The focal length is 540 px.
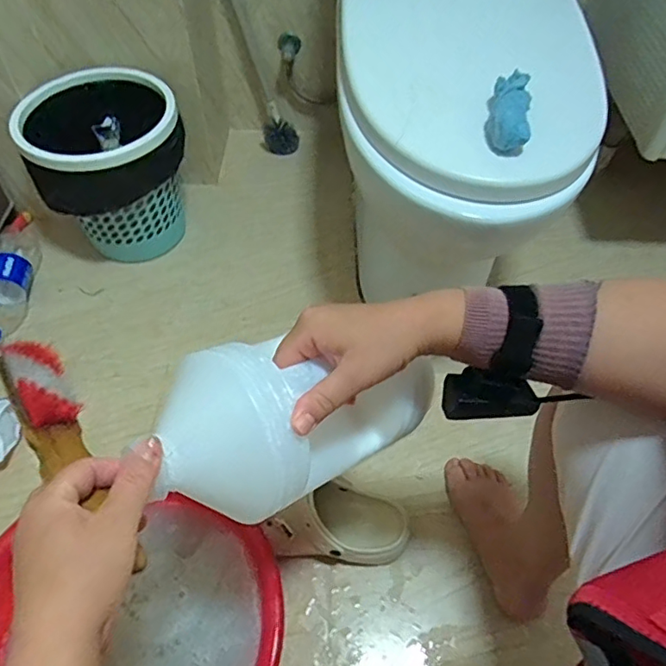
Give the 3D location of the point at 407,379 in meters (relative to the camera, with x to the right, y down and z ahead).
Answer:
(0.064, 0.040, 0.460)

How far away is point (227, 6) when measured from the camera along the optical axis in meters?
1.09

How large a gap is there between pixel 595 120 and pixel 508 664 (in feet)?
2.34

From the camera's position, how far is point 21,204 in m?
1.07

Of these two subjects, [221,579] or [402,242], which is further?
[402,242]

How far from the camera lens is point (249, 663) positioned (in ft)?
2.02

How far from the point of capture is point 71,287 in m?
1.02

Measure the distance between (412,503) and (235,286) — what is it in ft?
1.71

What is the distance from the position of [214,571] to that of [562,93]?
80.3cm

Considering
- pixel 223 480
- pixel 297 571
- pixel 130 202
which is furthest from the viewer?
pixel 130 202

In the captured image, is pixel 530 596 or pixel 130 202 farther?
pixel 130 202

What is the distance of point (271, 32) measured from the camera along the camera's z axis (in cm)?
113.4

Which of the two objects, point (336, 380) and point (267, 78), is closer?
point (336, 380)

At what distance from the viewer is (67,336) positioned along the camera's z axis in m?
0.96

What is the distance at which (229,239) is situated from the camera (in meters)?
1.12

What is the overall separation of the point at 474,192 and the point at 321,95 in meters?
0.75

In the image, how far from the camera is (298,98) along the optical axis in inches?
48.49

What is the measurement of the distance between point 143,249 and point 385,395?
0.75 metres

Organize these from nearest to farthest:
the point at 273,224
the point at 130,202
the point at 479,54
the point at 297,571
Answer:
1. the point at 297,571
2. the point at 479,54
3. the point at 130,202
4. the point at 273,224

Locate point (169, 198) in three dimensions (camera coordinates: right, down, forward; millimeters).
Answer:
(-303, -249, 997)

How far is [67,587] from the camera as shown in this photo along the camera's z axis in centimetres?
28.9

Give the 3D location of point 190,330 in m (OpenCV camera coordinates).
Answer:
(-0.261, -0.004, 0.983)

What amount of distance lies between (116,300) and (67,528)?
76.4cm
